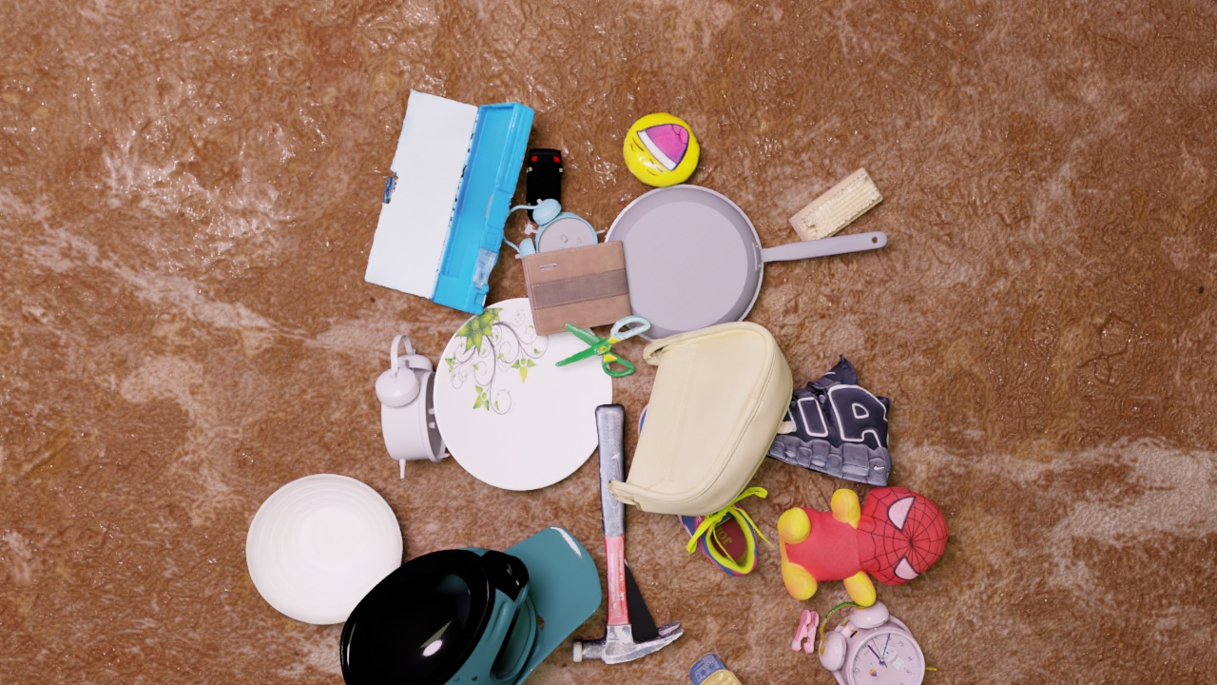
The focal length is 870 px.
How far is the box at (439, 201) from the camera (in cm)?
103.9
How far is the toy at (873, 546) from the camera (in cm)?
110.1
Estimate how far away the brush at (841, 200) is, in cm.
110.1
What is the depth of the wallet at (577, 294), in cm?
103.5
